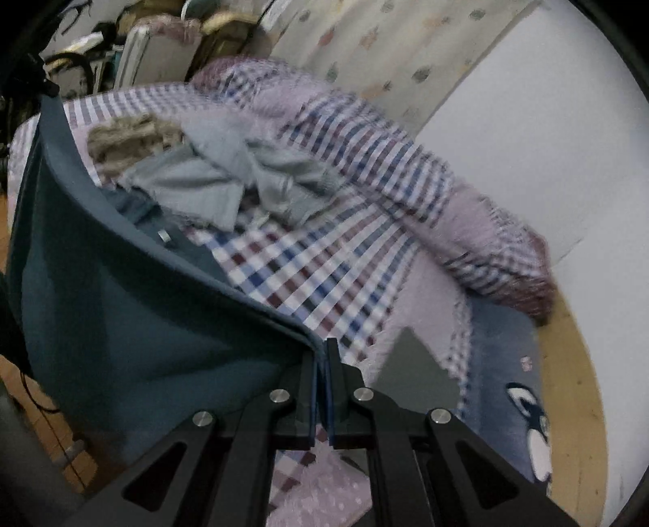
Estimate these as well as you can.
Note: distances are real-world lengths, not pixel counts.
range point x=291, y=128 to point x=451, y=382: 0.97 metres.
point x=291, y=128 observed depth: 0.80 metres.
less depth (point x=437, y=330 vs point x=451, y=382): Point x=451, y=382.
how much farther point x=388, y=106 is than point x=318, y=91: 0.25 metres.
